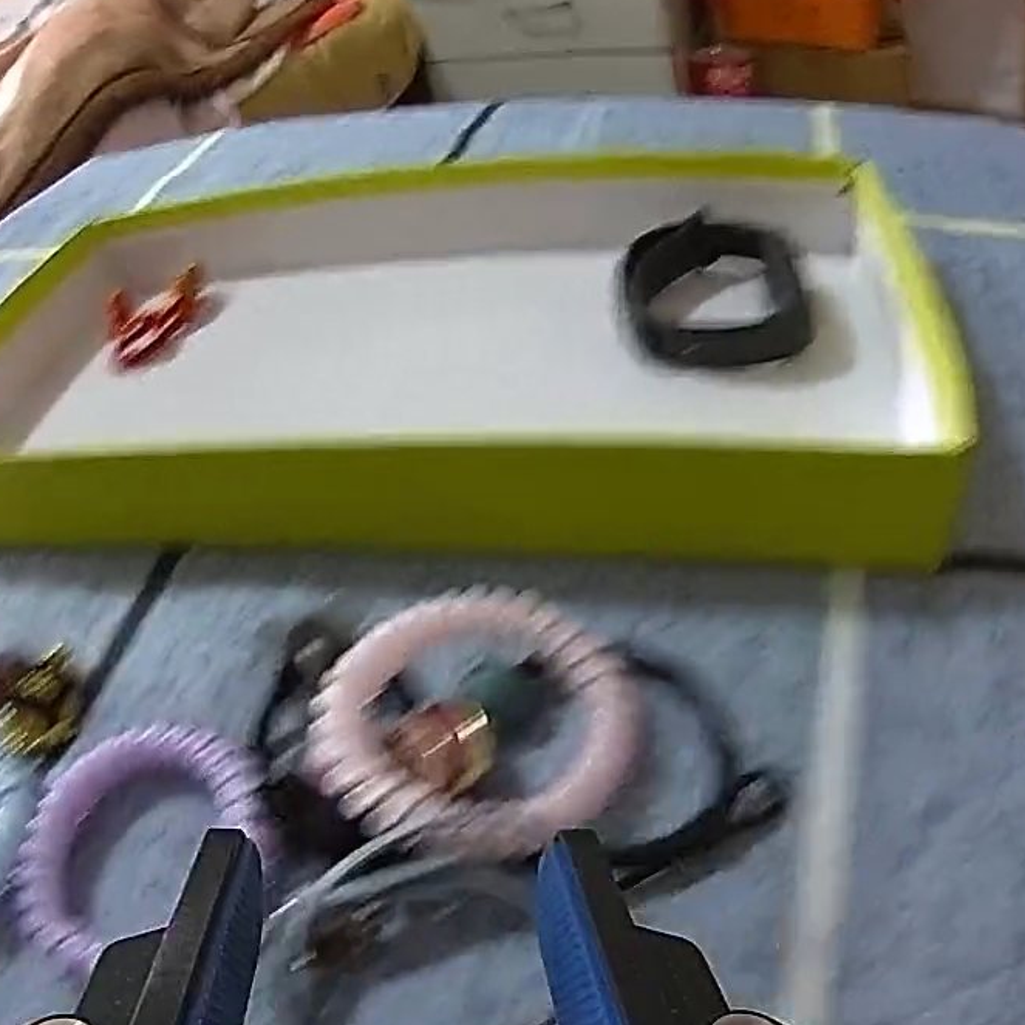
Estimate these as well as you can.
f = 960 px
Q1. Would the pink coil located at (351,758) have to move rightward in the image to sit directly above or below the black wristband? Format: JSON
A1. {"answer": "yes"}

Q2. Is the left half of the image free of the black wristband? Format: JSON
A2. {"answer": "yes"}

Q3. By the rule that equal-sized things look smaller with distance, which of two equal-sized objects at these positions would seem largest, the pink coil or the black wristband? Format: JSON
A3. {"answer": "the pink coil"}

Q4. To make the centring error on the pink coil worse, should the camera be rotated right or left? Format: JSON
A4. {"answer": "right"}

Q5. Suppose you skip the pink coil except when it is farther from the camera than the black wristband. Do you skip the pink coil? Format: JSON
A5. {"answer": "yes"}

